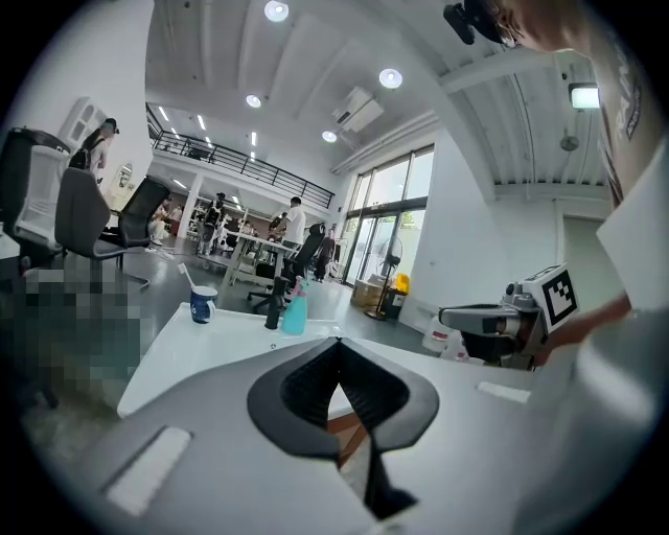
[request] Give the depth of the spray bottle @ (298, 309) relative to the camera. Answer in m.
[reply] approx. 0.502 meters
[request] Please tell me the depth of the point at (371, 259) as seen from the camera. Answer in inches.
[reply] approx. 171.9 inches
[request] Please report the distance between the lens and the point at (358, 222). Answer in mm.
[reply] approx. 5156 millimeters
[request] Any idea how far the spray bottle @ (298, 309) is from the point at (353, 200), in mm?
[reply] approx. 5943 millimeters
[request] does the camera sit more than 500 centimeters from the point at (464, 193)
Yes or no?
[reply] no
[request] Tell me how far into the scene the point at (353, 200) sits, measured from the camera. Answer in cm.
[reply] approx. 574.6 centimeters
